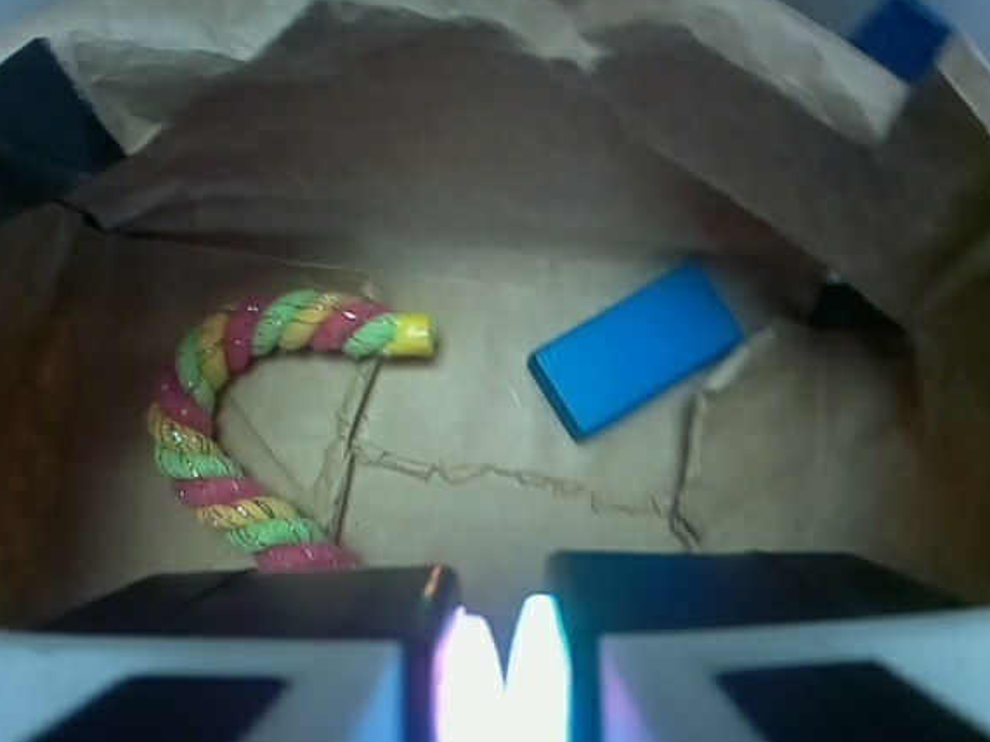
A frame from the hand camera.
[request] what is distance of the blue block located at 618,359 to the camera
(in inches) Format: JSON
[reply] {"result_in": 6.7}
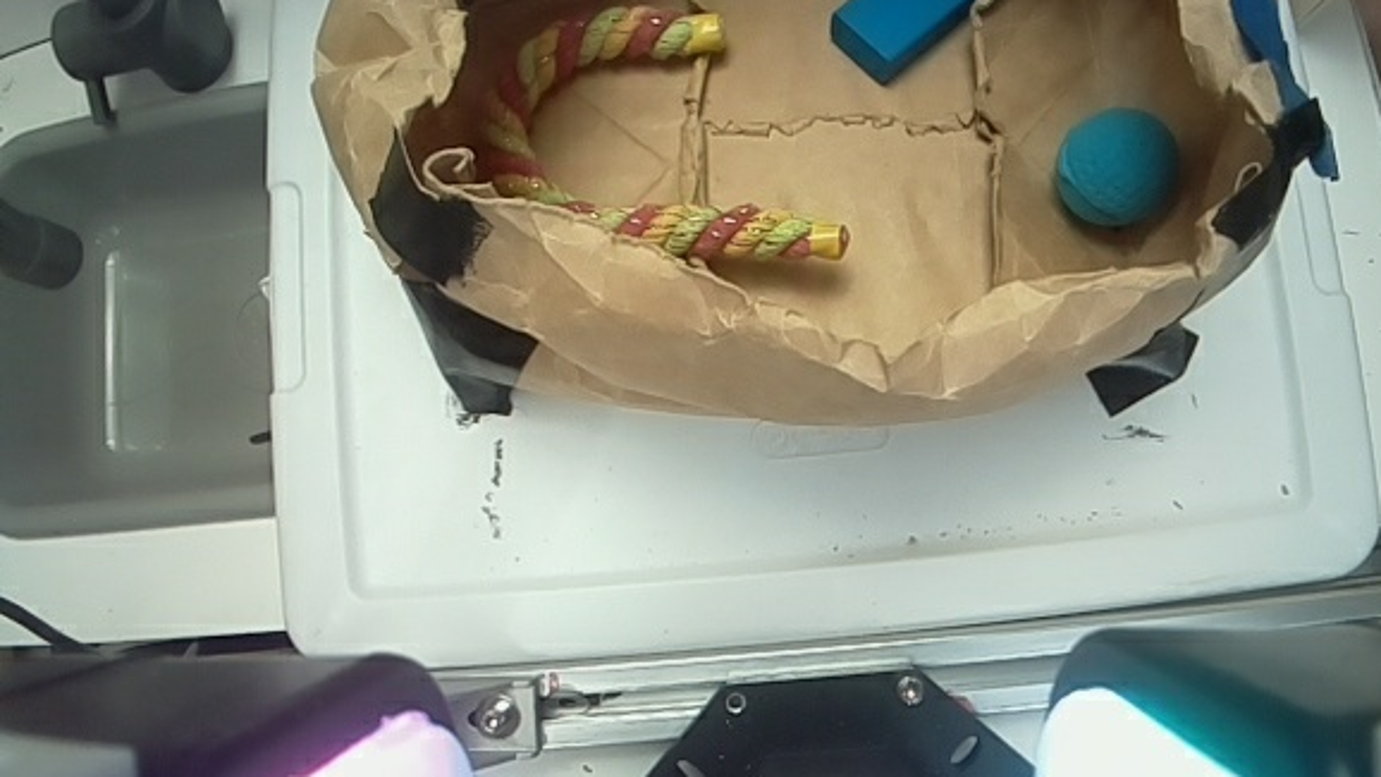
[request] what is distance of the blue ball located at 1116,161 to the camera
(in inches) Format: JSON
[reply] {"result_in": 10.2}
